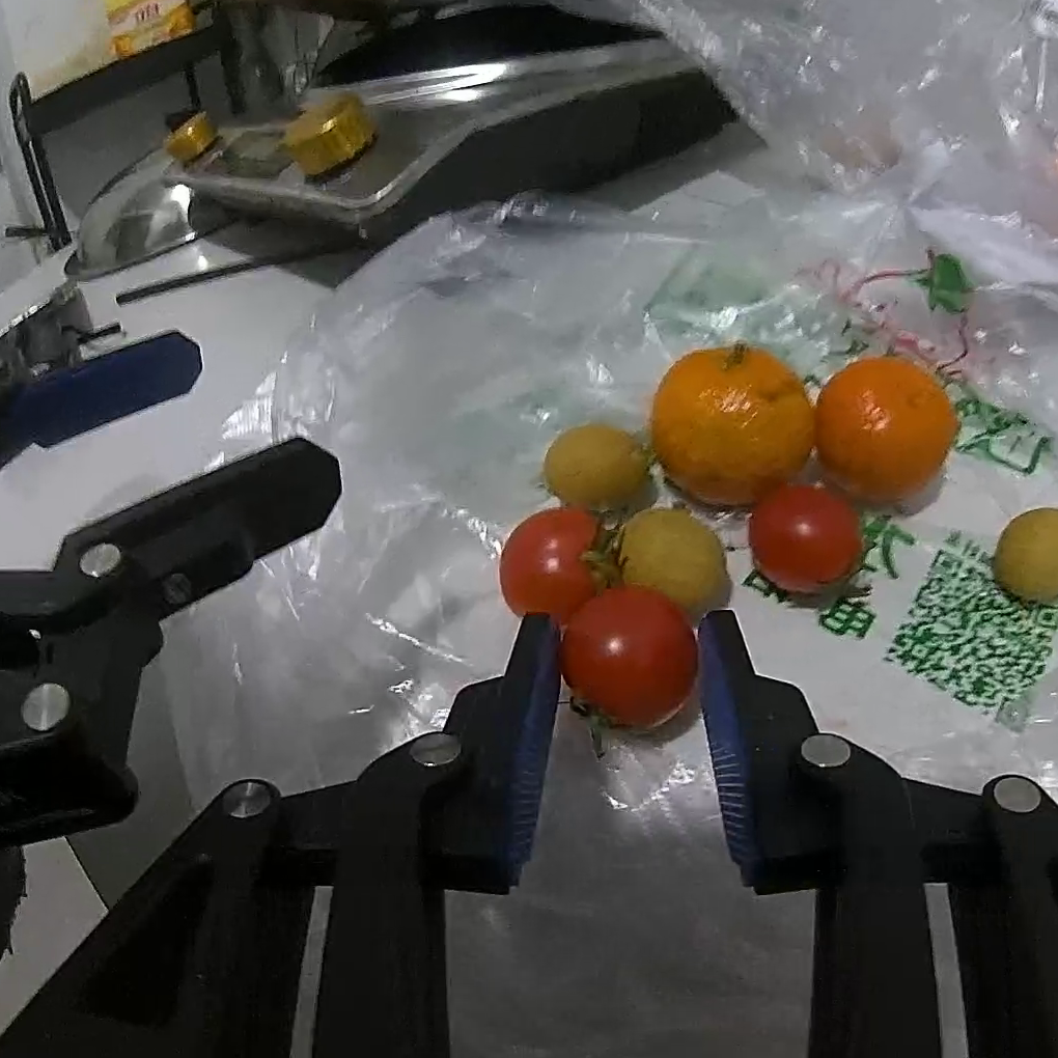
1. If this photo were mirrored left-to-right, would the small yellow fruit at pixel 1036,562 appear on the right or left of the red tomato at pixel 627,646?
Left.
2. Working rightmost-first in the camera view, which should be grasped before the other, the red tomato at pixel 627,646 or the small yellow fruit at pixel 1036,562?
The small yellow fruit.
